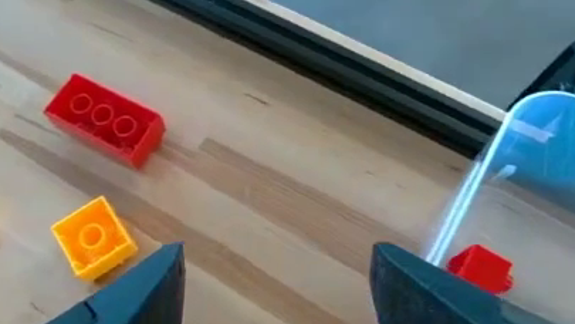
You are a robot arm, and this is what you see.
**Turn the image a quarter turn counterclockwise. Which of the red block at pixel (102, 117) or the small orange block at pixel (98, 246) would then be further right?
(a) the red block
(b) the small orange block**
b

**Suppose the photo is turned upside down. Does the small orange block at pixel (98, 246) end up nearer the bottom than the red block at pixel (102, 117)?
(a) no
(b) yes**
a

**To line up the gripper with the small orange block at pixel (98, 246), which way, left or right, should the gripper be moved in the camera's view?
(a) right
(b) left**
b

